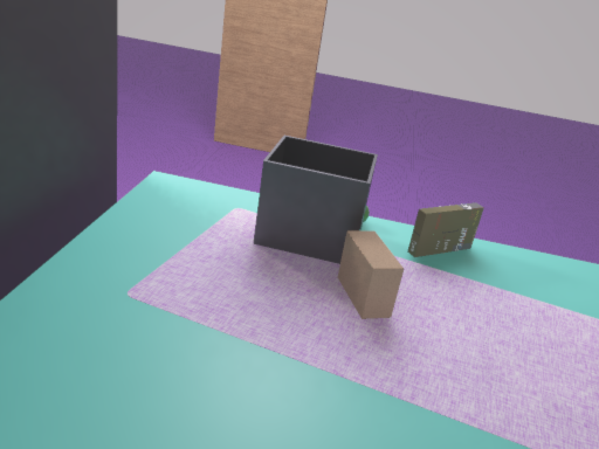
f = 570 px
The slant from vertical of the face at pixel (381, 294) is 0°.
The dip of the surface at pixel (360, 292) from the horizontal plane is 90°.
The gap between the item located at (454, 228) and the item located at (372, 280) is 12.2 cm.
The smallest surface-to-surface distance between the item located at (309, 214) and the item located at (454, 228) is 8.3 cm.
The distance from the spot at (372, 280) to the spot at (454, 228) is 28.0 cm.
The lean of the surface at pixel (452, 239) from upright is 0°.
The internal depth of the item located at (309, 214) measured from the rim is 13.6 cm.
